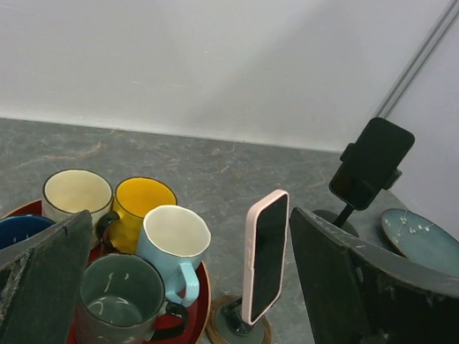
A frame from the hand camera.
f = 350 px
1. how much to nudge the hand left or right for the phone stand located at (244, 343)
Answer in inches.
Right: 2.5 in
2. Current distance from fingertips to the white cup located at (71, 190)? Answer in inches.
14.8 in
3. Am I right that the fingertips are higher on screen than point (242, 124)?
No
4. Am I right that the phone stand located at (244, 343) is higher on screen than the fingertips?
No
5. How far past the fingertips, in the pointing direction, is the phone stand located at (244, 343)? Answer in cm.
3.3 cm
